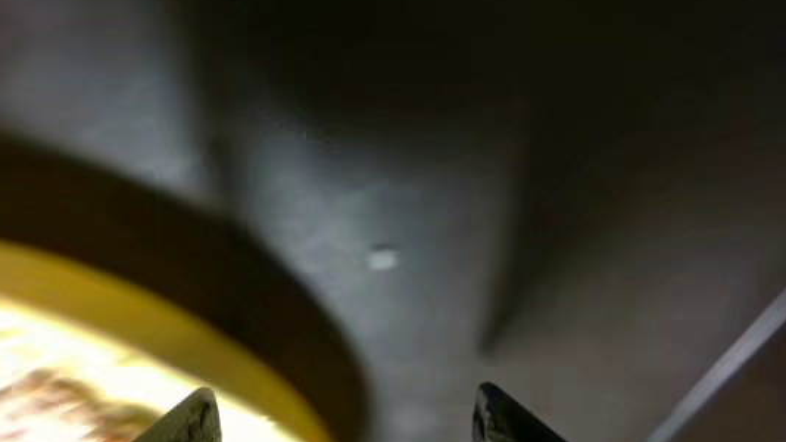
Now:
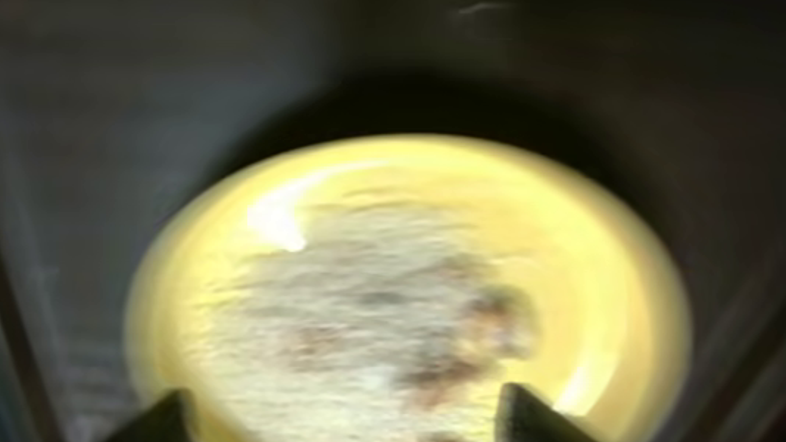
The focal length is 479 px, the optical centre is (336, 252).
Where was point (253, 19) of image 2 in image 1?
out of view
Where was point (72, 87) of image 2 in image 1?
out of view
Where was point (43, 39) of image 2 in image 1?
out of view
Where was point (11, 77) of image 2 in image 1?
out of view
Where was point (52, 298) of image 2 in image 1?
out of view
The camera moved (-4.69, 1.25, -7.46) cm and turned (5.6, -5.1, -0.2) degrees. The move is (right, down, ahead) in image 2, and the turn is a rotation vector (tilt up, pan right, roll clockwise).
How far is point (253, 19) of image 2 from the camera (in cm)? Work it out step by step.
Match in image 1: out of view, so can't triangulate
Depth by eye: about 13.7 cm
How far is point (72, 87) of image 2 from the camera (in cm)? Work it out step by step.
Match in image 1: out of view, so can't triangulate
Depth by eye: about 15.1 cm
